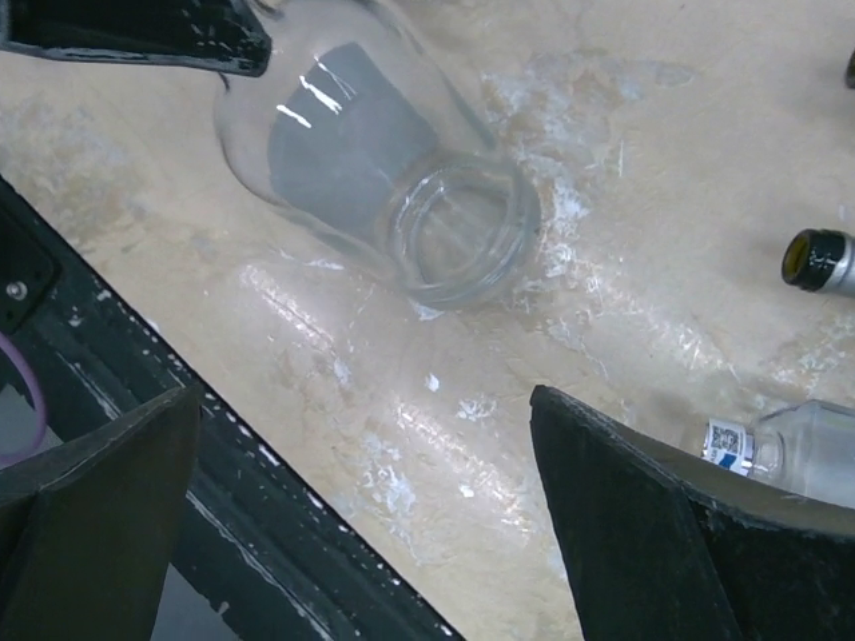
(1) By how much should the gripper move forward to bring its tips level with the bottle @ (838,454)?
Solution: 4.6 cm from the fingertips.
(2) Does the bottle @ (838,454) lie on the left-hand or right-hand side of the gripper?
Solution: right
